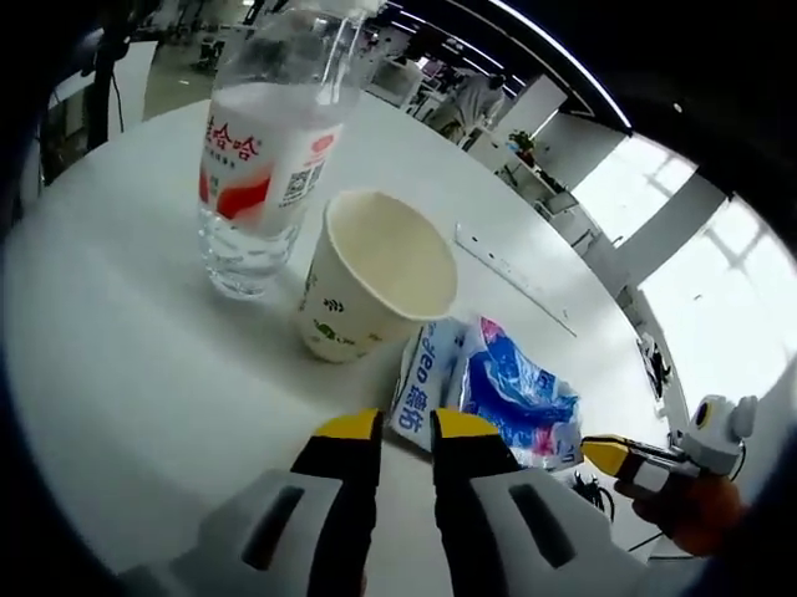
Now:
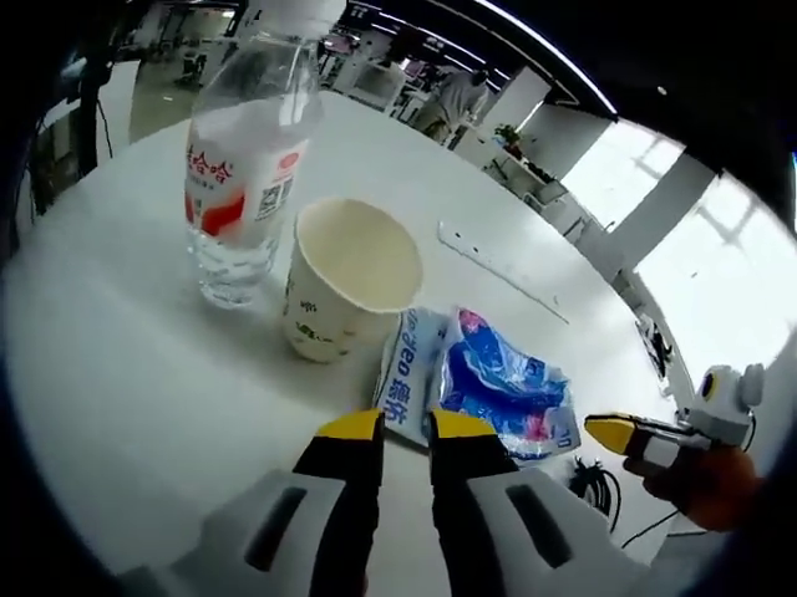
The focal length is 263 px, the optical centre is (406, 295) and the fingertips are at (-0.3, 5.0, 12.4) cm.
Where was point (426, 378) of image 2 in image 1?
[442, 386]
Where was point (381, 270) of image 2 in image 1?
[409, 271]
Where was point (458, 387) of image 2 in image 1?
[475, 397]
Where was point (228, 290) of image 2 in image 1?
[238, 279]
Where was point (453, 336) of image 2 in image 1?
[474, 345]
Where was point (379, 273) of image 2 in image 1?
[406, 273]
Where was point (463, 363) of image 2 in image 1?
[483, 374]
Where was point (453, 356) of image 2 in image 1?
[474, 366]
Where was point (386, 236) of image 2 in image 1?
[417, 235]
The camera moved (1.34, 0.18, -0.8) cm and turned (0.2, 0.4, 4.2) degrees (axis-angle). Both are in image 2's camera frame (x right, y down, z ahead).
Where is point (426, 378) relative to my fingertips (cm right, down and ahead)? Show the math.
In image 1: (442, 386)
Lens distortion: small
Without the rotation = (442, 386) rotated by (-0.2, -0.4, -4.2) degrees = (447, 384)
Disparity in x = 447 - 426 = 21 px
Pixels from centre = 447 - 406 = 41 px
Depth = (focal length · move right - pixels from centre · move ahead) / disparity = (263 · 1.34 - 41 · (-0.8)) / 21 = (352.42 - (-32.8)) / 21 = 385.22 / 21 = 18.3 cm
Right of the camera ≈ 1.4 cm
Down from the camera ≈ 6.0 cm
Offset = (right, down, depth) - fingertips = (1.4, 6.0, 18.3) - (-0.3, 5.0, 12.4) = (1.7, 1.0, 5.9) cm
If I closed now, would that point be between the fingertips? no
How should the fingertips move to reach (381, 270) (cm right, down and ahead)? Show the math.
In image 1: (409, 271)
Lens distortion: small
Without the rotation = (409, 271) rotated by (-0.2, -0.4, -4.2) degrees = (405, 272)
Disparity in x = 405 - 381 = 24 px
Pixels from centre = 405 - 406 = -1 px
Depth = (focal length · move right - pixels from centre · move ahead) / disparity = (263 · 1.34 - (-1) · (-0.8)) / 24 = (352.42 - 0.8) / 24 = 351.62 / 24 = 14.7 cm
Right of the camera = (x - centre x) · depth / focal length = (381 - 406) · 14.7 / 263 = -1.4 cm
Down from the camera = (y - centre y) · depth / focal length = (270 - 295) · 14.7 / 263 = -1.4 cm
Offset = (right, down, depth) - fingertips = (-1.4, -1.4, 14.7) - (-0.3, 5.0, 12.4) = (-1.1, -6.4, 2.3) cm
If I closed now, would that point be between the fingertips? no
